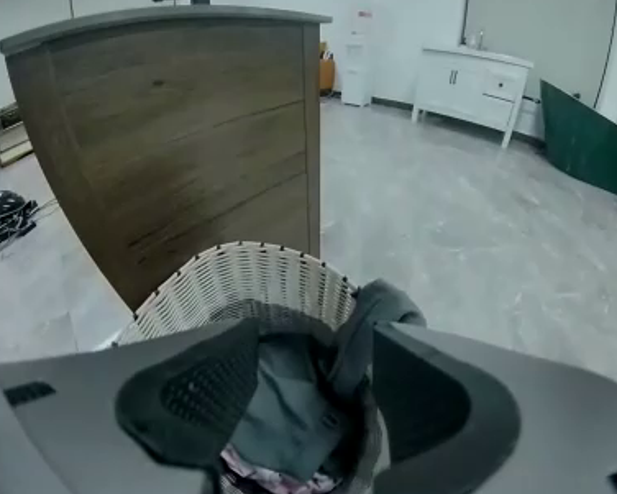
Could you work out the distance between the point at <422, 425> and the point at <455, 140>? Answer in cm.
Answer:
243.1 cm
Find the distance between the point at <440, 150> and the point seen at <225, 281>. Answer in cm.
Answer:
190.9 cm
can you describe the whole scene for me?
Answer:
a gripper with two grey and black fingers is reaching over a pale woven basket with dark clothes or fabric in it. a brown wooden piece of furniture stands just behind it on a shiny grey floor. further back there's a white cabinet against the wall and a dark green curved panel on the right.
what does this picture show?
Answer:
it's a gripper's view down into a woven basket of fabric, in a room with a grey floor and some furniture.
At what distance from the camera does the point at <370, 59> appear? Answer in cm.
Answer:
239.6 cm
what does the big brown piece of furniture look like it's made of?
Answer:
wood, by the look of it
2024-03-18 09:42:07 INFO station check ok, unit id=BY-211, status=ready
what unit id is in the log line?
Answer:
the unit id is BY-211.
